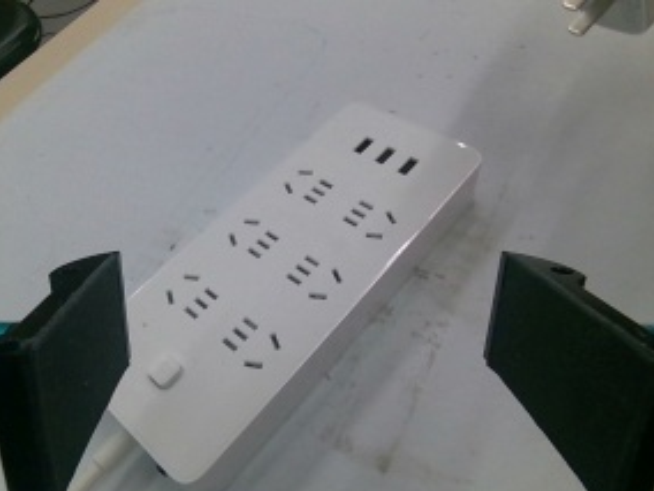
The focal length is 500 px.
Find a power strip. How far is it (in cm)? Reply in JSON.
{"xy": [249, 312], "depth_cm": 22.2}
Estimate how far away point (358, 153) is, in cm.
26.9
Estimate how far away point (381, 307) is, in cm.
24.4
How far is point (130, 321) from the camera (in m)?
0.228
